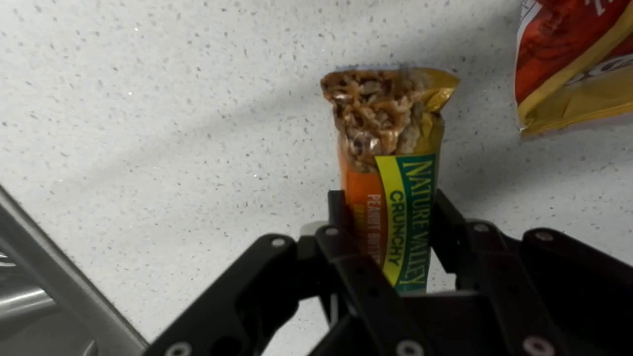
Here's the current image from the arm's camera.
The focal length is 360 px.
distance from camera to the spot at pixel <584, 58>? Give it in cm. Tell me briefly. That's 16.7 cm.
Please compute the straight-line distance between the chocolate bar at pixel <390, 168> and the steel sink at pixel <65, 277>. Give it in cm. Tell me briefly. Around 30.1 cm.
Work out how far the chocolate bar at pixel <390, 168> is from the camera's viewpoint. Give it in cm. Tell me briefly. About 14.2 cm from the camera.
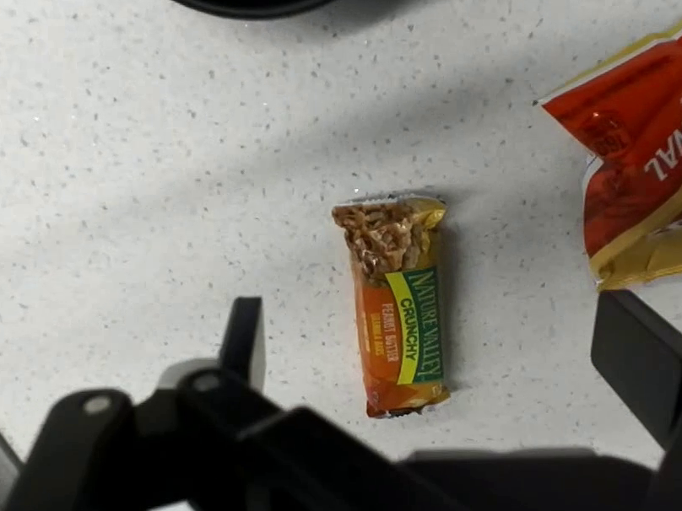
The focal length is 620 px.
distance from camera to the spot at pixel <662, 261>? Give it in cm. Tell me briefly. That's 30.8 cm.
Please compute the straight-line distance between the spot at pixel <662, 261> and the spot at pixel <79, 140>. Give it in cm. Tell me briefly. Around 28.5 cm.
Work out how far the spot at pixel <337, 501> is from the camera's viewpoint. Give it in cm. Tell me briefly. About 7.9 cm from the camera.
